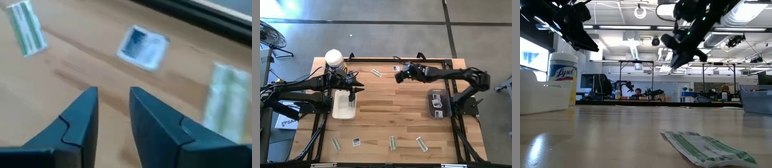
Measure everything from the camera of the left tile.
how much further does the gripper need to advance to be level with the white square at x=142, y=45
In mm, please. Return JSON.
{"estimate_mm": 187}
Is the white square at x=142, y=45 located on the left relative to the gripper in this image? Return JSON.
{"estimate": false}
